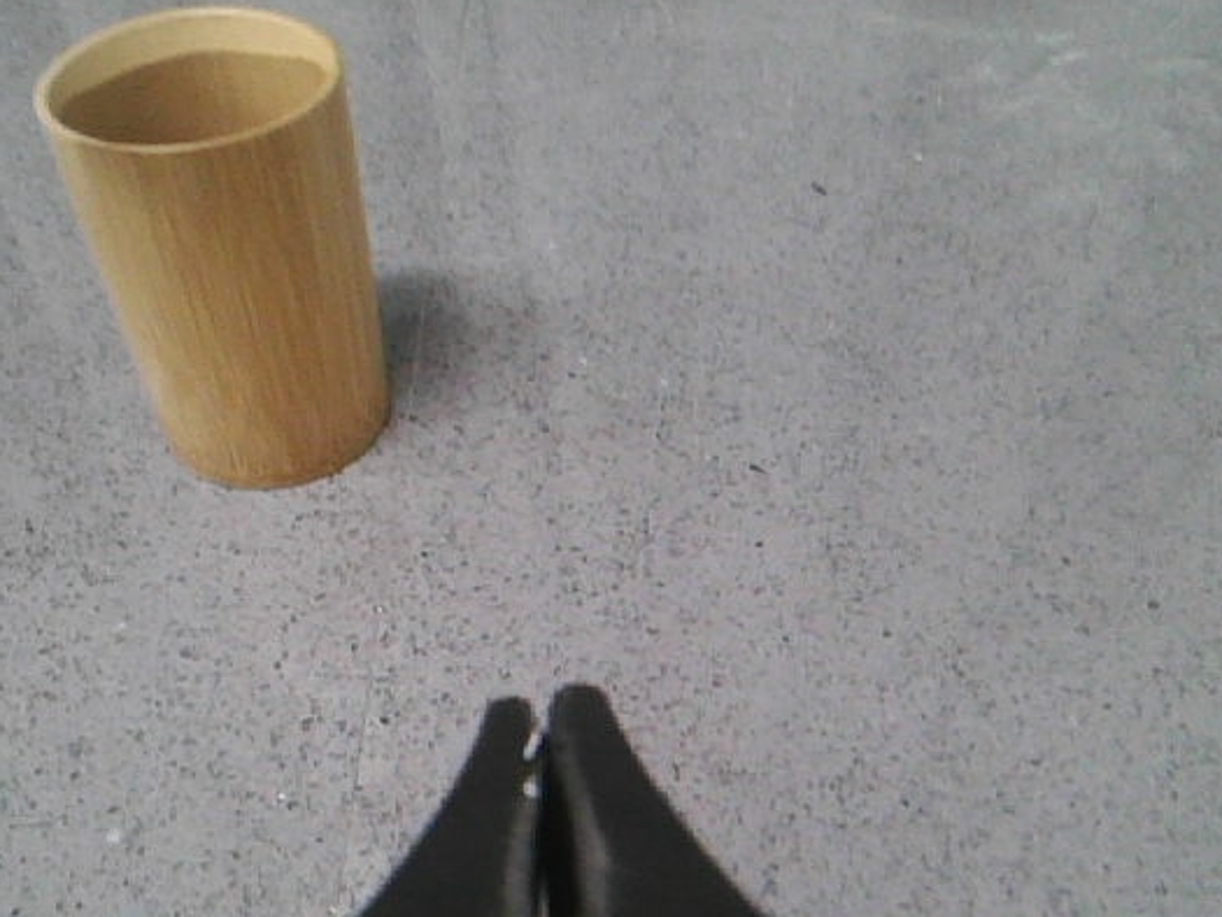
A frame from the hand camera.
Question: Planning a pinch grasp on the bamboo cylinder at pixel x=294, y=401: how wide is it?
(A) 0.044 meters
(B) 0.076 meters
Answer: B

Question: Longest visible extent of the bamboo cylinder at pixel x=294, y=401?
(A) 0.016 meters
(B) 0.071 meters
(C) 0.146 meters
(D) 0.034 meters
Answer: C

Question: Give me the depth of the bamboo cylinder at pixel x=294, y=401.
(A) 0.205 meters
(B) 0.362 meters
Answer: B

